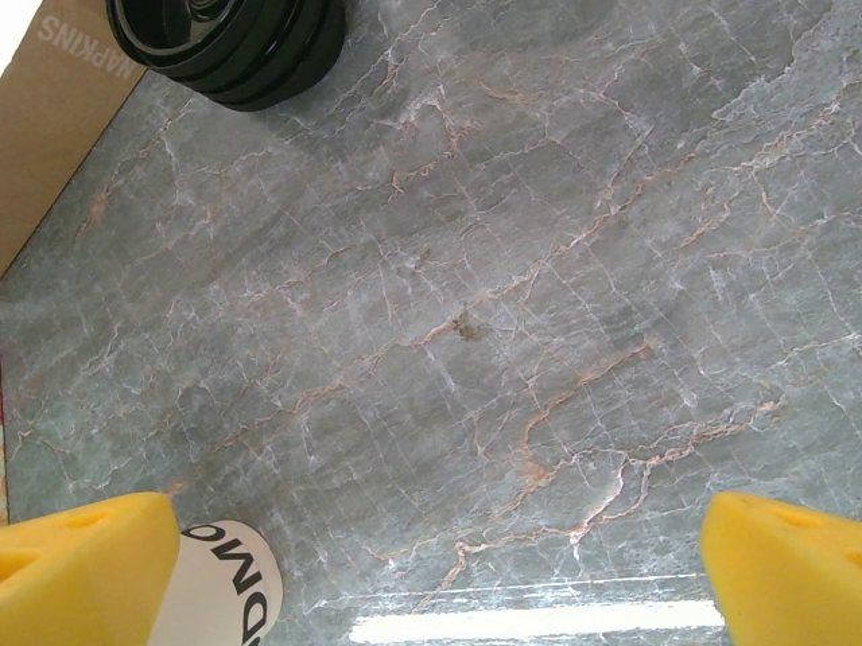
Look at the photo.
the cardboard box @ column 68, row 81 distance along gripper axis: 22.8 centimeters
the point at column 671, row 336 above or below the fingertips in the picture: above
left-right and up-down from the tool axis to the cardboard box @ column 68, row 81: left: 19.1 centimeters / up: 6.5 centimeters
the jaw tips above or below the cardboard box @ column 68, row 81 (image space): below
